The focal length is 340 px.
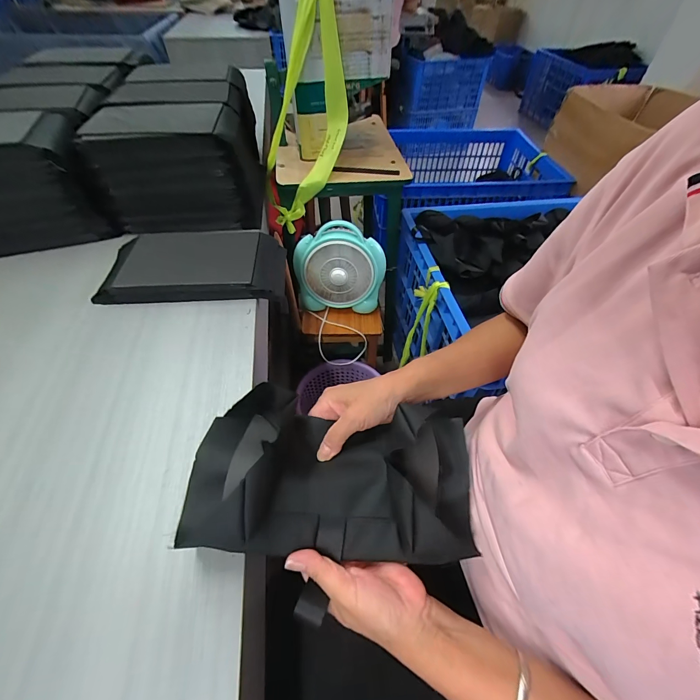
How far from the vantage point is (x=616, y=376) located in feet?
0.671

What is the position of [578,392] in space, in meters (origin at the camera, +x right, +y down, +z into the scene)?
(0.151, 0.028, 0.225)

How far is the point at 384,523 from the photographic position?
1.094 feet

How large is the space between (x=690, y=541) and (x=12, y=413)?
67.5 cm

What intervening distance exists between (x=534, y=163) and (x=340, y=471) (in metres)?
1.849

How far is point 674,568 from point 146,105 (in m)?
0.904

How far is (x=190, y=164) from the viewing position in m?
0.605

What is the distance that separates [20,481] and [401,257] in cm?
99.9

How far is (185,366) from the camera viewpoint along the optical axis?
49.9 cm

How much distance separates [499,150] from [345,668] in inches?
85.19

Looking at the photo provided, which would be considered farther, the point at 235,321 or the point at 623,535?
the point at 235,321

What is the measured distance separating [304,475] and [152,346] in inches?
13.08

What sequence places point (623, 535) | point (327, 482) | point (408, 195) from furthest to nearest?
point (408, 195), point (327, 482), point (623, 535)

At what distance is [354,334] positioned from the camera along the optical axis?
3.090ft

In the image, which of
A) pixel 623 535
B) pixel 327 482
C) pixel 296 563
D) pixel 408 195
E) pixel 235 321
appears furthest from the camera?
pixel 408 195

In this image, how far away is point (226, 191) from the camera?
2.107 feet

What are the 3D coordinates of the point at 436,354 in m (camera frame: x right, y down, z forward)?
(0.104, 0.005, 0.411)

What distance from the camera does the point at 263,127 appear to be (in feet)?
3.697

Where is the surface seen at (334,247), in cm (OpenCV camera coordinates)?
(-4.0, -26.2, 86.8)

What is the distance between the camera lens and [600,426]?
0.688 ft

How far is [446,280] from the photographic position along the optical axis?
0.820 meters

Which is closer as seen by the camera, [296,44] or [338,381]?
[296,44]

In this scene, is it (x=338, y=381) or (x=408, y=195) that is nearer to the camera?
(x=338, y=381)
